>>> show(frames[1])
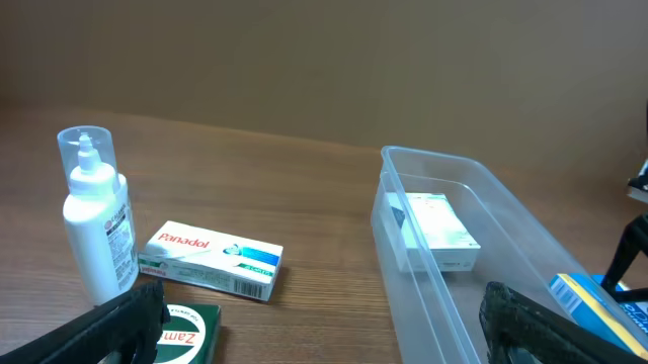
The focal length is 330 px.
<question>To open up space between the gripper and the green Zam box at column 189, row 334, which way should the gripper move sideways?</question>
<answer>Right</answer>
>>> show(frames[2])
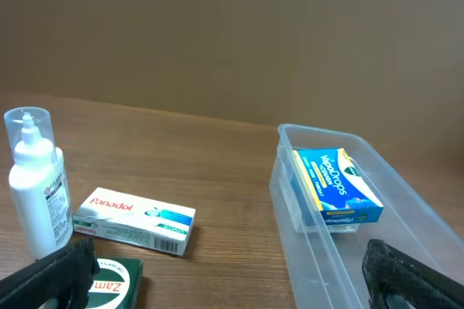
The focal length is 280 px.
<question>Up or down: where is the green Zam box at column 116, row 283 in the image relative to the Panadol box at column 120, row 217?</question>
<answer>Down</answer>
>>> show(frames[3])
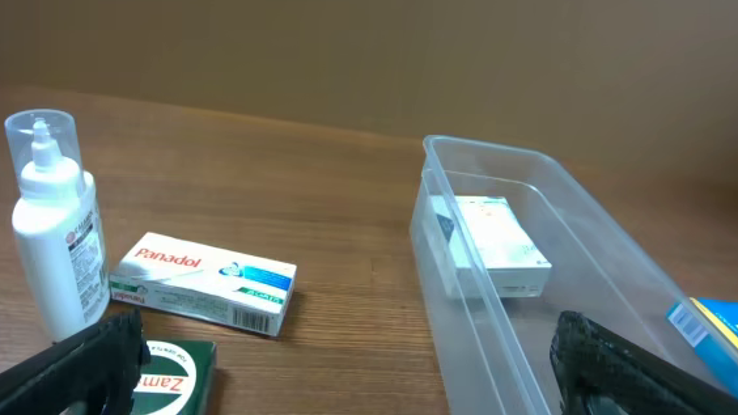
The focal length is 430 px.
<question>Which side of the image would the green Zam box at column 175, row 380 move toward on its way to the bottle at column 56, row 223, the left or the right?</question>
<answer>Left</answer>
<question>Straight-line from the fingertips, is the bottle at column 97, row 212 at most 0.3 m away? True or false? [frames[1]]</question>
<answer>True</answer>
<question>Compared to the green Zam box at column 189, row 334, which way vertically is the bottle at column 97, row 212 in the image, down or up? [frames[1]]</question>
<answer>Up</answer>
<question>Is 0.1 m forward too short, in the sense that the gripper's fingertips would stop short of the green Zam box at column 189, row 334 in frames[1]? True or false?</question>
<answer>False</answer>
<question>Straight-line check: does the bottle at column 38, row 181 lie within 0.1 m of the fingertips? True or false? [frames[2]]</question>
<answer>False</answer>
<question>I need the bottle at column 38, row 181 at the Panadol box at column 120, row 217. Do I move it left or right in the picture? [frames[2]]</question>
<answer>Right</answer>
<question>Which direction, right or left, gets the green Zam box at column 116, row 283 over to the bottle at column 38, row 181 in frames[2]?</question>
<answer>Left</answer>
